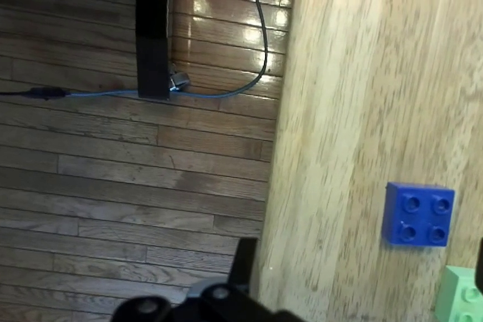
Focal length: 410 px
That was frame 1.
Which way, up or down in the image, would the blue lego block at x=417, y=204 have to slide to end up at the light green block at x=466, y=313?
Down

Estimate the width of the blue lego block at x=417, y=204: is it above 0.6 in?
Yes

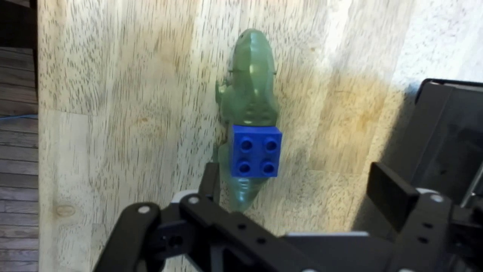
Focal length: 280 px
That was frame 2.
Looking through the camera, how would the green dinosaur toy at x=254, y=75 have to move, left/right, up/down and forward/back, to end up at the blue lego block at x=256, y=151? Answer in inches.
Right: 0.1 in, then down: 2.1 in, then forward: 0.1 in

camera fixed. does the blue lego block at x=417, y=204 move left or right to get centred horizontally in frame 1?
Left

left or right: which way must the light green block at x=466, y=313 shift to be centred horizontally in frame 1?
Left

